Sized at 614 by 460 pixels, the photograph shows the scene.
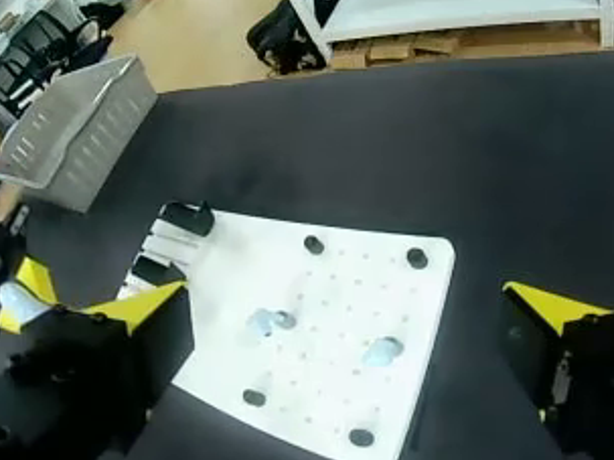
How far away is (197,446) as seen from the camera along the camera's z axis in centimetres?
28.7

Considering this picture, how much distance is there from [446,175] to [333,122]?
0.133 meters

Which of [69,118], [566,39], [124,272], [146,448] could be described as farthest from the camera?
[566,39]

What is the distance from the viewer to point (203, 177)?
1.454 ft

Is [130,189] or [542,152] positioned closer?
[542,152]

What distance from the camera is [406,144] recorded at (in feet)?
1.114

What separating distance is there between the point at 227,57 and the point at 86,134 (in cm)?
181.5

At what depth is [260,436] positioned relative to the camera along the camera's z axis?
0.271 meters

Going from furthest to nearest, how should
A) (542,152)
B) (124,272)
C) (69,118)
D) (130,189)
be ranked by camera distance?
(69,118)
(130,189)
(124,272)
(542,152)

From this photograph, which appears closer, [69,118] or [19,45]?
[69,118]

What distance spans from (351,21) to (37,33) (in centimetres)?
273.1

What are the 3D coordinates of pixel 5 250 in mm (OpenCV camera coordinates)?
(-270, 34, 315)

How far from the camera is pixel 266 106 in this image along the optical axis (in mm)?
461

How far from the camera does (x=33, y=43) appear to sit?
2.733 metres

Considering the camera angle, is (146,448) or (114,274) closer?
(146,448)

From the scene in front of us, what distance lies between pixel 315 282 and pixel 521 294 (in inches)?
8.70

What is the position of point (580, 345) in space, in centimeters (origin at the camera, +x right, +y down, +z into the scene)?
(5.0, 2.4, 6.7)

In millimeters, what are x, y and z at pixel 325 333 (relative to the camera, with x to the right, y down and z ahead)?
(11, 71, 286)

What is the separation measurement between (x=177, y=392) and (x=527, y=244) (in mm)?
282

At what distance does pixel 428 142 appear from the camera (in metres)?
0.330

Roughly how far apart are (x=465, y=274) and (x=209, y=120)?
1.174 feet

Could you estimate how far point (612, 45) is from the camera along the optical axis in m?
1.077

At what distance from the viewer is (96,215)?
1.676ft
